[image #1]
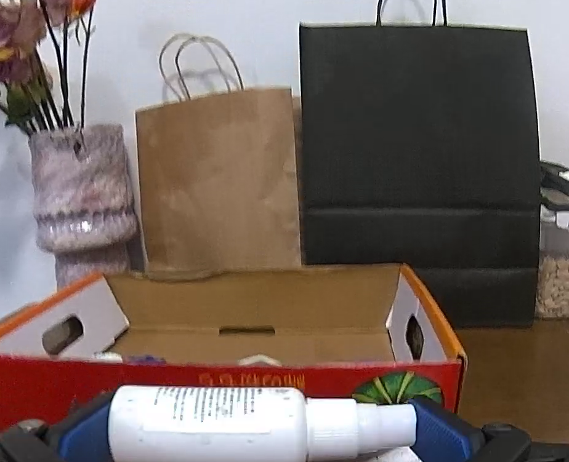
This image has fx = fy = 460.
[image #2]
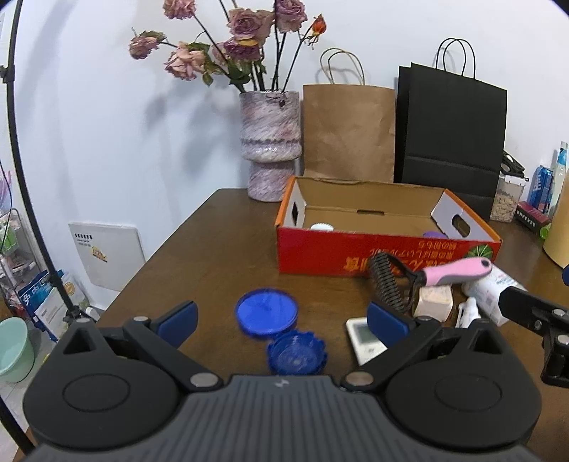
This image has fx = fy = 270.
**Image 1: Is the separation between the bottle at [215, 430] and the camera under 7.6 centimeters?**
no

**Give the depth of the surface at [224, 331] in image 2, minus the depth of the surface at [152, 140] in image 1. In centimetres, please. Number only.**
-28.9

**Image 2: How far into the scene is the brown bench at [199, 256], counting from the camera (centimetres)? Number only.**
39.3

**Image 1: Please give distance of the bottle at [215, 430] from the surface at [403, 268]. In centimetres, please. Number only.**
34.8

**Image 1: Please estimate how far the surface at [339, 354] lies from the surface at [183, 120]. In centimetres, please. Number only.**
32.8

